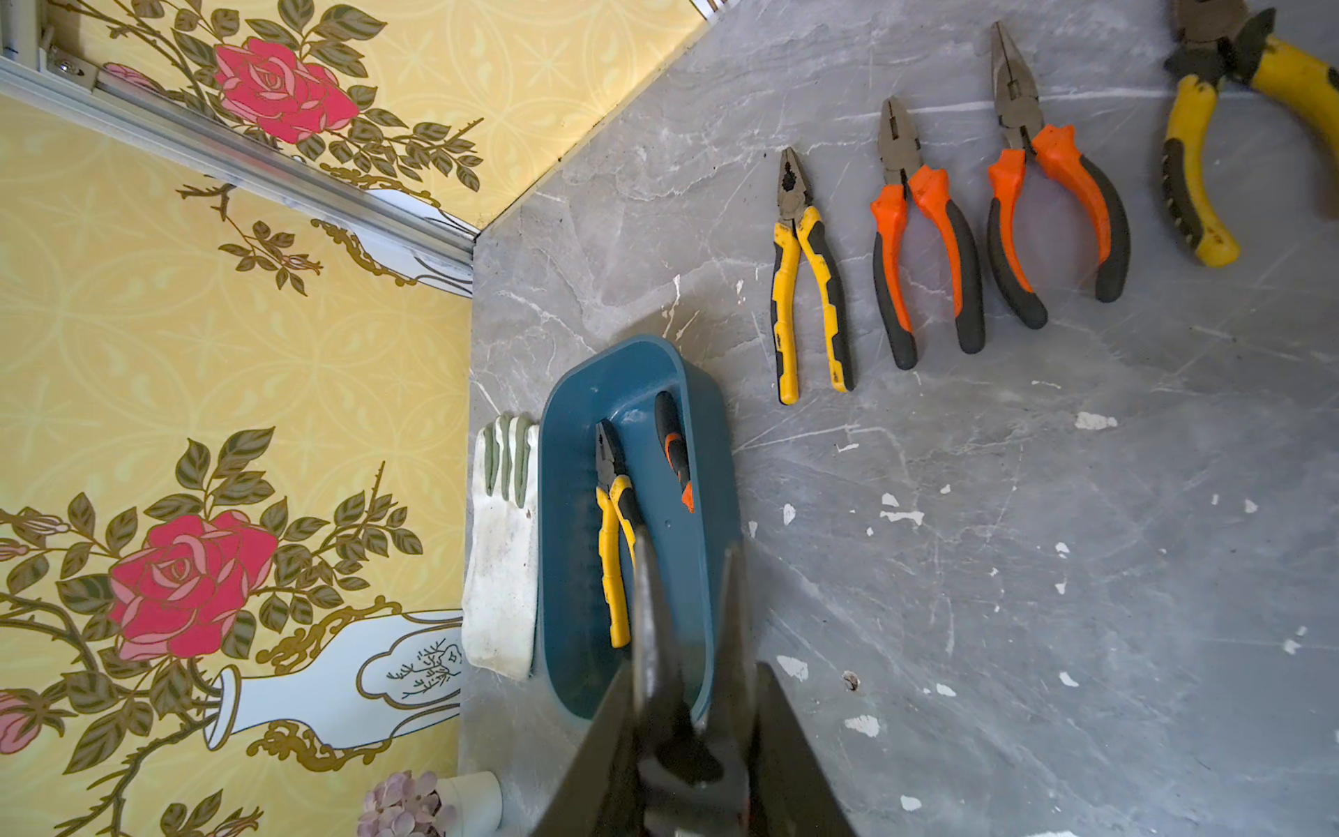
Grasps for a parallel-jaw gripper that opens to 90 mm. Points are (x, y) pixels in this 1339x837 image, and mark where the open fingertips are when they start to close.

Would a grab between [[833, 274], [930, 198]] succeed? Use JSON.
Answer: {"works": false, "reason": "finger_hits_object"}

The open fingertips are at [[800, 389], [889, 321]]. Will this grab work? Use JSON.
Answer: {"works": false, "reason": "finger_hits_object"}

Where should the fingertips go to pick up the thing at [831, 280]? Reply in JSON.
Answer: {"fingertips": [[768, 285], [855, 252]]}

